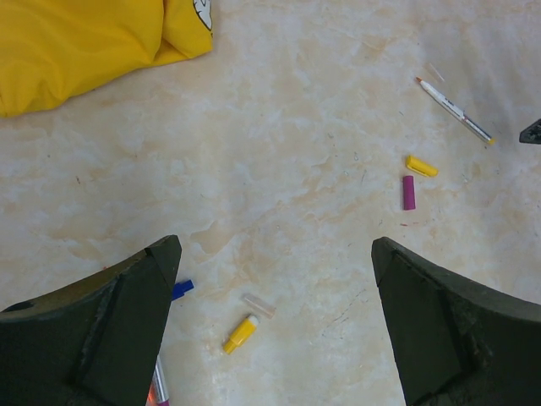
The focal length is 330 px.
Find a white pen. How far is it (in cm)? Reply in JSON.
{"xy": [444, 101], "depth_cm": 43.0}
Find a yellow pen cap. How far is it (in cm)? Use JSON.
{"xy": [414, 164], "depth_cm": 39.3}
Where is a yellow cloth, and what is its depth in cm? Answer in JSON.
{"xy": [62, 46], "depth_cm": 27.9}
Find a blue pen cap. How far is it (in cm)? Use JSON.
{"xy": [181, 288], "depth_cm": 30.2}
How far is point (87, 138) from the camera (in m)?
0.31
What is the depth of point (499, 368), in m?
0.07
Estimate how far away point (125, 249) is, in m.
0.30
